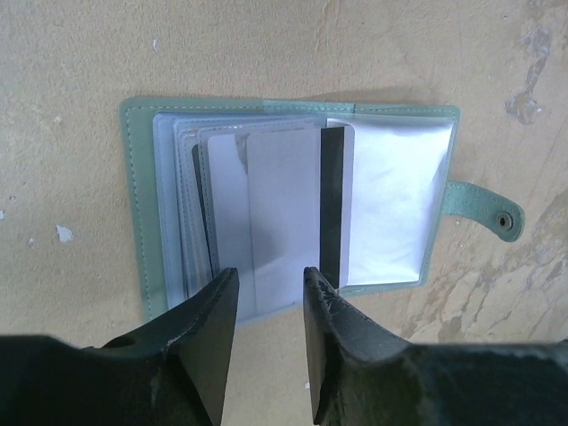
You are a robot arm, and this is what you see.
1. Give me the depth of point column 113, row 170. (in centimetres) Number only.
14
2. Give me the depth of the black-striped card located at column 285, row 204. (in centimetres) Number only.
16
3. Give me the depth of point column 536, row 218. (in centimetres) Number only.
27
